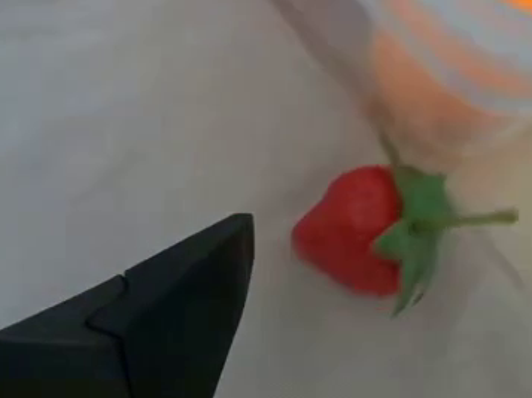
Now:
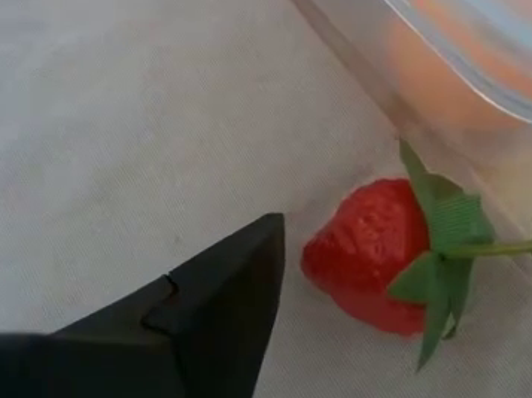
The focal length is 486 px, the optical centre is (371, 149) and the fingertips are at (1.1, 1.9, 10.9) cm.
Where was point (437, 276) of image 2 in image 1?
[409, 240]
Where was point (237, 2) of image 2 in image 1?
[234, 14]
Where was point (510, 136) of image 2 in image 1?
[475, 127]
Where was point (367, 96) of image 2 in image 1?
[350, 97]
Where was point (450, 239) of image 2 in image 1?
[421, 210]
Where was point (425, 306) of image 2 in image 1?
[400, 264]
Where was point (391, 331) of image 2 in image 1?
[371, 290]
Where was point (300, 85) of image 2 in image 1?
[290, 88]
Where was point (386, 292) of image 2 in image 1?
[367, 255]
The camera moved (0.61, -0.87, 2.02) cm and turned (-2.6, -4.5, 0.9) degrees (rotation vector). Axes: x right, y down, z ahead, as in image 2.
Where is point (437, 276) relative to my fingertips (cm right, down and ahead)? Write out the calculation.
Match in image 1: (409, 240)
Lens distortion: small
Without the rotation = (409, 240) rotated by (2.6, 4.5, -0.9) degrees = (449, 217)
Shift in y = 217 − 276 = -59 px
Pixels from centre = 217 − 149 = 68 px
Depth = (focal length × move down − pixels from centre × move ahead) ÷ shift = (486 × (-0.87) − 68 × 2.02) ÷ (-59) = (-422.82 − 137.36) ÷ (-59) = -560.18 ÷ (-59) = 9.5 cm
Right of the camera = (x − centre x) × depth ÷ focal length = (437 − 371) × 9.5 ÷ 486 = 1.3 cm
Down from the camera = (y − centre y) × depth ÷ focal length = (276 − 149) × 9.5 ÷ 486 = 2.5 cm
From the fingertips = (right, down, depth) − fingertips = (1.3, 2.5, 9.5) − (1.1, 1.9, 10.9) = (0.2, 0.6, -1.4) cm
Between the fingers? yes
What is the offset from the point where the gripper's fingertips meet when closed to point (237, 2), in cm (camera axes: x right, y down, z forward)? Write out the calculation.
Match in image 1: (234, 14)
Lens distortion: small
Without the rotation = (234, 14) rotated by (2.6, 4.5, -0.9) degrees = (271, -5)
Shift in x = 271 − 237 = 34 px
Pixels from centre = 271 − 371 = -100 px
Depth = (focal length × move right − pixels from centre × move ahead) ÷ shift = (486 × 0.61 − (-100) × 2.02) ÷ 34 = (296.46 − (-202)) ÷ 34 = 498.46 ÷ 34 = 14.7 cm
Right of the camera = (x − centre x) × depth ÷ focal length = (237 − 371) × 14.7 ÷ 486 = -4.1 cm
Down from the camera = (y − centre y) × depth ÷ focal length = (2 − 149) × 14.7 ÷ 486 = -4.4 cm
From the fingertips = (right, down, depth) − fingertips = (-4.1, -4.4, 14.7) − (1.1, 1.9, 10.9) = (-5.2, -6.3, 3.8) cm
Between the fingers? no
